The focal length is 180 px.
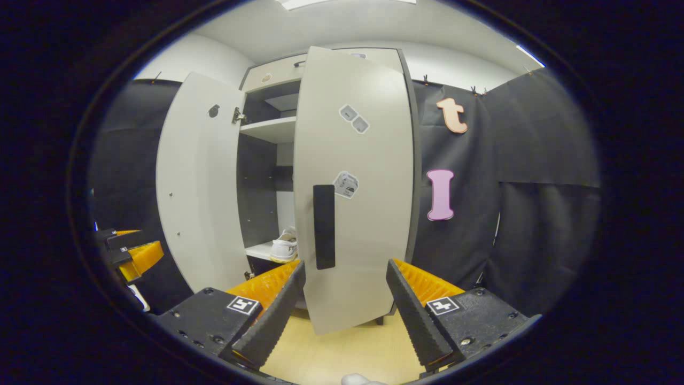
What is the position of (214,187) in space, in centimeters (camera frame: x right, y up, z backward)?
(-34.4, 2.8, -35.9)

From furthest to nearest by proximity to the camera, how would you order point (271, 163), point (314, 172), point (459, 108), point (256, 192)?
1. point (459, 108)
2. point (271, 163)
3. point (256, 192)
4. point (314, 172)

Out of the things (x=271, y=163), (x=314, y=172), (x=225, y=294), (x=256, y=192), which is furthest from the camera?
(x=271, y=163)

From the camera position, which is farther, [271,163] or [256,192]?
[271,163]

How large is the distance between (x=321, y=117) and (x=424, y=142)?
30.41 inches

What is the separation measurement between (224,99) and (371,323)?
3.258ft

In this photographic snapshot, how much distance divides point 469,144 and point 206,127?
1221 millimetres

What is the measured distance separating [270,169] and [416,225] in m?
0.589

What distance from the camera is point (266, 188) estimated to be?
0.633m

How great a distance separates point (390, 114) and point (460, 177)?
2.470ft

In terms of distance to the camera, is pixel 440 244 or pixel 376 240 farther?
pixel 440 244

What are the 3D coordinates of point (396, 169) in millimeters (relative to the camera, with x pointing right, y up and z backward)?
(113, 67, -353)

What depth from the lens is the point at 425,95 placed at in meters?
0.809

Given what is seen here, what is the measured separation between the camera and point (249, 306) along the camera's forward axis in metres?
0.060

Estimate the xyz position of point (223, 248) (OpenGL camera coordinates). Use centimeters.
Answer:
(-33.8, -16.6, -37.1)

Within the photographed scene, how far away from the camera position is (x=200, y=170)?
30.7cm

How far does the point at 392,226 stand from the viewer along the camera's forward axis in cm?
37.0

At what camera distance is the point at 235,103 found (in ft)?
1.272

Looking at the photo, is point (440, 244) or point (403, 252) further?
point (440, 244)

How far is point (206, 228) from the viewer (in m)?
0.322

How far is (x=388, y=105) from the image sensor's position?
32.9 centimetres

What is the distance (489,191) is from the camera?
2.476 ft

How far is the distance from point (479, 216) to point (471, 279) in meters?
0.532
